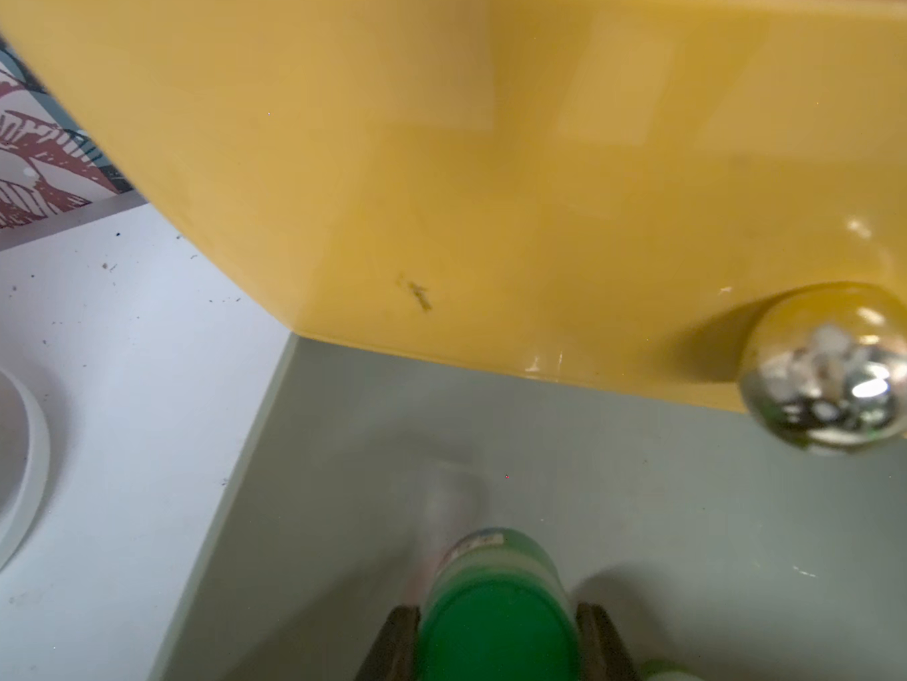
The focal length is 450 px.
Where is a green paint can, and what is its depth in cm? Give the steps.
Location: (498, 662)
Edges: (418, 644), (577, 644)
Size in pixels = 577 - 418 = 159 px
True size ≈ 2.9 cm
Distance = focal length · true size / size in pixels = 450 · 2.9 / 159 = 8.2 cm
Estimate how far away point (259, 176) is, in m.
0.064
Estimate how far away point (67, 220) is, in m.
0.279
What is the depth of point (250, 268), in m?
0.086
